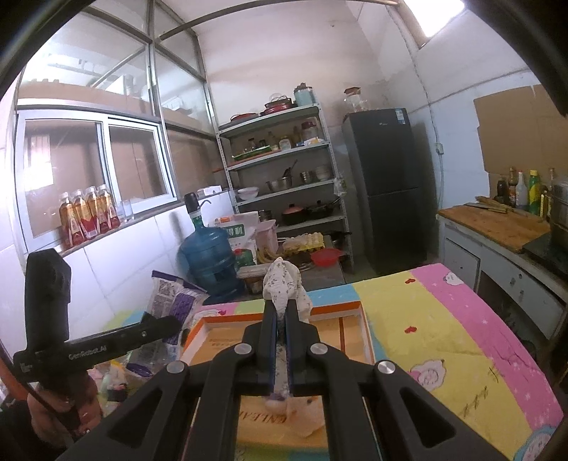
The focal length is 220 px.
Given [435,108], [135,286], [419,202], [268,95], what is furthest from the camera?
[268,95]

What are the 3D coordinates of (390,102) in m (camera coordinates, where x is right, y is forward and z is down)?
(1.234, 1.830, -1.650)

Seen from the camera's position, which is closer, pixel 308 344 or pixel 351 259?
pixel 308 344

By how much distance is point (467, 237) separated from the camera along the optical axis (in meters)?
0.707

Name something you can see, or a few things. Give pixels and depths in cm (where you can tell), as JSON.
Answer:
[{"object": "black fridge", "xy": [387, 192], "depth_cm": 167.4}, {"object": "blue water jug", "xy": [209, 259]}, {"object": "metal shelf", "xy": [284, 192], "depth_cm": 198.0}, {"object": "colourful tablecloth", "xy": [444, 337], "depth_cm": 22.5}, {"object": "white floral scrunchie", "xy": [283, 284]}, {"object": "tray", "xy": [350, 312], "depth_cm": 33.4}]

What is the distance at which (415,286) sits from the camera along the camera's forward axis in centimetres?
36.0

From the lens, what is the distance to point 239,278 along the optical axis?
1.167m

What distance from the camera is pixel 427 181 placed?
1.662m

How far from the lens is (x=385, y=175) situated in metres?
1.630

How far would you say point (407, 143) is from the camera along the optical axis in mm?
1478

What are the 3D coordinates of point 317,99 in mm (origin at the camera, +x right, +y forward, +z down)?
(327, 1637, -1361)

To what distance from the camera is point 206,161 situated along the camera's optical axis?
1.949m

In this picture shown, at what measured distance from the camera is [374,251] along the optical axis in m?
1.864

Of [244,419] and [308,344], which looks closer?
[308,344]

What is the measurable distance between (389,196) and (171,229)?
1678 mm

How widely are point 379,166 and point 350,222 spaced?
76.2cm

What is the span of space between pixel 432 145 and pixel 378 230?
974 mm

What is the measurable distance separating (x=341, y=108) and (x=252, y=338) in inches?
98.06
